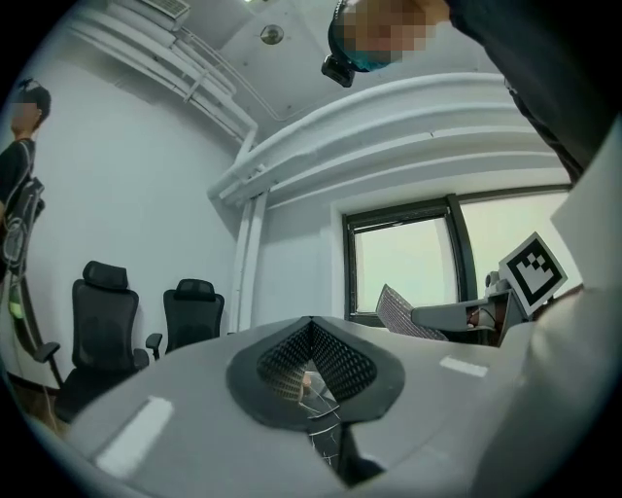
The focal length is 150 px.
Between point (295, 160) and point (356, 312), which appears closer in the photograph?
point (295, 160)

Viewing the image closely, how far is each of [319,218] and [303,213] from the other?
193mm

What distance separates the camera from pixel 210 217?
1347mm

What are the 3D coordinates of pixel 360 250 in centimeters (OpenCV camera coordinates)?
(44.1, 3.7, 126.5)

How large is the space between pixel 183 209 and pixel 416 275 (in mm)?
2099

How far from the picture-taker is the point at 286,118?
1.53m

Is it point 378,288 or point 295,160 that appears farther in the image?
point 378,288

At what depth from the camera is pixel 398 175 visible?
889 mm

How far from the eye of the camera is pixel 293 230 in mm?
1288

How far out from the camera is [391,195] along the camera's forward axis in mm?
986

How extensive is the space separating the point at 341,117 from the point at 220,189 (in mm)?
1240

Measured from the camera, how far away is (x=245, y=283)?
1.11 meters

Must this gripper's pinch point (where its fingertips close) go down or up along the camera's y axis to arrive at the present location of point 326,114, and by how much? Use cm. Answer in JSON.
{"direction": "up", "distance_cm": 77.5}

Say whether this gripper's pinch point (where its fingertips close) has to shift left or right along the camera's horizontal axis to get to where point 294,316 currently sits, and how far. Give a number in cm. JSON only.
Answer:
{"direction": "left", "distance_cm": 12.8}

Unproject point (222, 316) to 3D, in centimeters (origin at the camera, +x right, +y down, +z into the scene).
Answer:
(-90.2, 71.7, 127.6)

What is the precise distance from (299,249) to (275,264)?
0.29 m

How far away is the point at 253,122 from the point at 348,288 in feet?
6.50

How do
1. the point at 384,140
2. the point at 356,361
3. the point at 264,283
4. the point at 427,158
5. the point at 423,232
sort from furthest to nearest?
the point at 264,283
the point at 423,232
the point at 427,158
the point at 384,140
the point at 356,361

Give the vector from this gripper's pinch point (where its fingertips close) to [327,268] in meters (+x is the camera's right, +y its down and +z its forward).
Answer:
(0.105, 0.103, 0.890)

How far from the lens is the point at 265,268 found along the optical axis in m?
1.36

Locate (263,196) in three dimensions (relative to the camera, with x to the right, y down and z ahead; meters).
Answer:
(-0.454, -0.481, 1.346)

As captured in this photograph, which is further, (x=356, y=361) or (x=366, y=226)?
(x=366, y=226)

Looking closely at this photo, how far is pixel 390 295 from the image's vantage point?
0.21m

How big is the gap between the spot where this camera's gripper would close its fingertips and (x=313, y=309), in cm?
97.1

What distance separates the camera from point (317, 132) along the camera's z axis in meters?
0.74

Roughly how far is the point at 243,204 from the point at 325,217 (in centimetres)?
115.8

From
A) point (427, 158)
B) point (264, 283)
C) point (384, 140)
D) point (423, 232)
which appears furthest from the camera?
point (264, 283)
